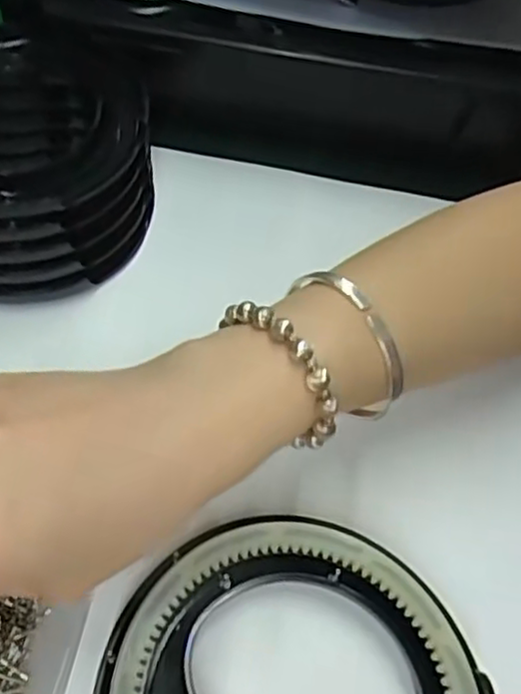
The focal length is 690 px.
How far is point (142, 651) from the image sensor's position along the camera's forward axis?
0.244 meters

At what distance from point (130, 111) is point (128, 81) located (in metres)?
0.030

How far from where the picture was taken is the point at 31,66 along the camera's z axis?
0.336 meters

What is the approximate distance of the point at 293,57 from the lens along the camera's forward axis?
359 mm

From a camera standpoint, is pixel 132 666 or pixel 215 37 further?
pixel 215 37

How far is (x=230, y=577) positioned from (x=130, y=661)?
0.046 meters

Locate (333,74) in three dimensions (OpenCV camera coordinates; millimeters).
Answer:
(40, -151, 370)

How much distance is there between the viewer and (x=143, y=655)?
0.800 ft

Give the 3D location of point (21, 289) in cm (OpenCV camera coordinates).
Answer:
(-11.5, -2.8, 32.3)

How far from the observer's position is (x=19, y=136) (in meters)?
0.356

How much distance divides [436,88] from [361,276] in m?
0.171

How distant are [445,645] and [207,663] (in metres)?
0.087

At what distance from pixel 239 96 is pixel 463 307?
21.3 centimetres

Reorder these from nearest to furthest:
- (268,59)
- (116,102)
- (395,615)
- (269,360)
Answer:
(269,360) < (395,615) < (116,102) < (268,59)

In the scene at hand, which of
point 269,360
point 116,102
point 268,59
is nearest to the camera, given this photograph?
point 269,360

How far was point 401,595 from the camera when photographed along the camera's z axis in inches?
10.52

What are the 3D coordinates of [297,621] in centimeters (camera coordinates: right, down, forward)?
(1.4, 10.5, 27.7)

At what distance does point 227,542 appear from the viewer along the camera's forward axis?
0.886 ft

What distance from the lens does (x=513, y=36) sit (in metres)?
0.372

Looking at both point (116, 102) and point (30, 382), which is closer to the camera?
point (30, 382)

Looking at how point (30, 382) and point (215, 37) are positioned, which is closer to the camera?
point (30, 382)

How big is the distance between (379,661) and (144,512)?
12.0 cm

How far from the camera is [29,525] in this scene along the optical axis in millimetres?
196
